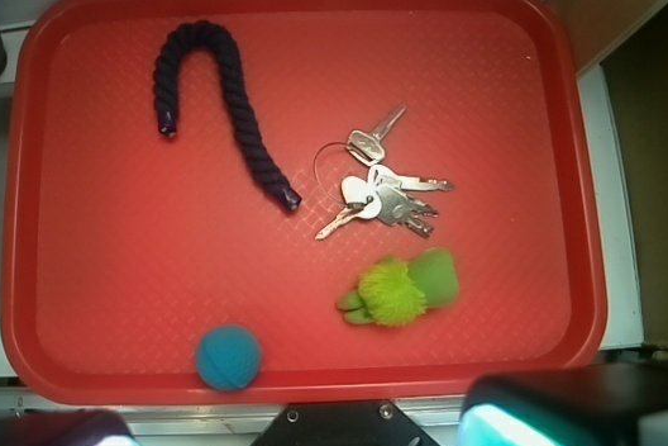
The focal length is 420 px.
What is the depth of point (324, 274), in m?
0.291
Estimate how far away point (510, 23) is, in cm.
31.2
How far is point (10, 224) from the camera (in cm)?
27.4
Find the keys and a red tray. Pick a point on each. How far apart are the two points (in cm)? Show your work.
Keys: at (381, 194), depth ≈ 29.4 cm
Red tray: at (530, 34), depth ≈ 31.1 cm
Difference across the image ≈ 17.9 cm
Depth difference = 31.1 - 29.4 = 1.7 cm
Straight-line distance = √(difference across the image² + depth difference²) = √(17.9² + 1.7²) = 18.0 cm
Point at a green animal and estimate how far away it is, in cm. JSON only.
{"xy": [401, 290], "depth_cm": 27.1}
